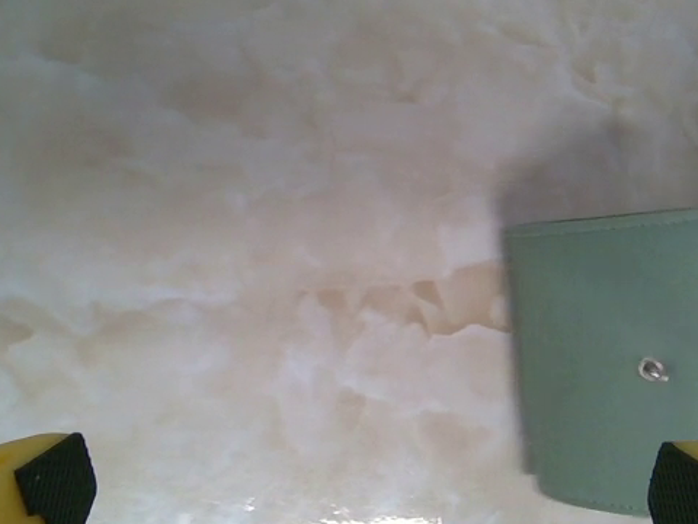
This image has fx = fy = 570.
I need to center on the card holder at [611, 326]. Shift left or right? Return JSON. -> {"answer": "right"}
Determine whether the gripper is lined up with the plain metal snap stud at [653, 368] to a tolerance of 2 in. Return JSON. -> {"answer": false}
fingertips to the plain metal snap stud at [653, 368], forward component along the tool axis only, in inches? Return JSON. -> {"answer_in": 3.4}
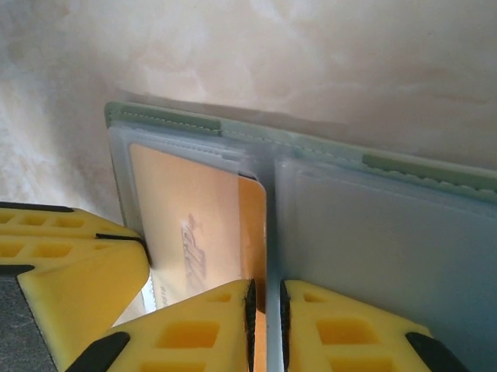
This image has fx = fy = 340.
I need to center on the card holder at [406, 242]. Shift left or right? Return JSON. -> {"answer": "right"}
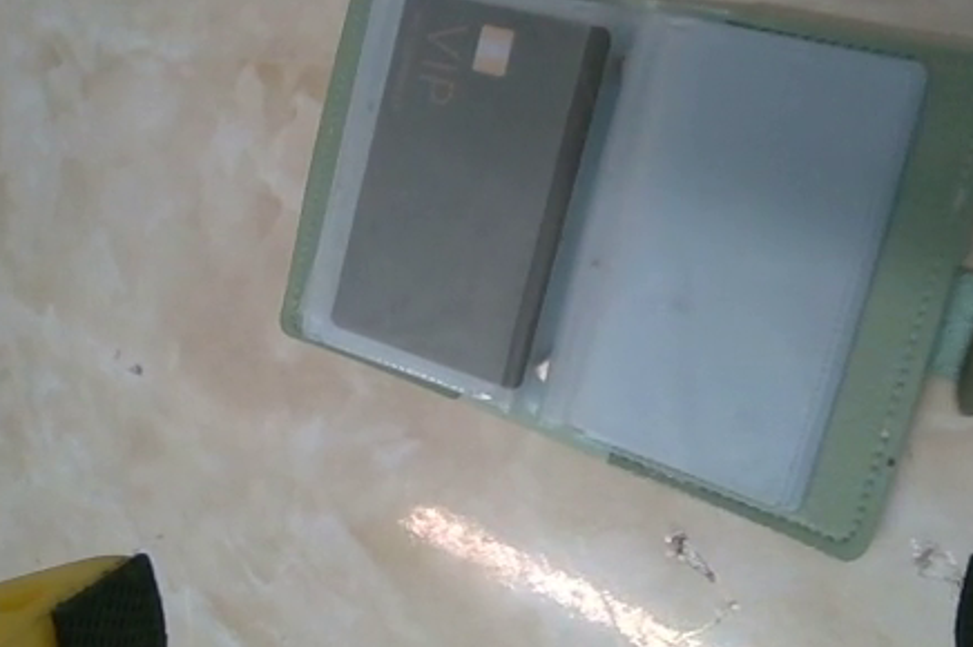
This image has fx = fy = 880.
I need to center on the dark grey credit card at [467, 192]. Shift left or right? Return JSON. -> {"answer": "left"}
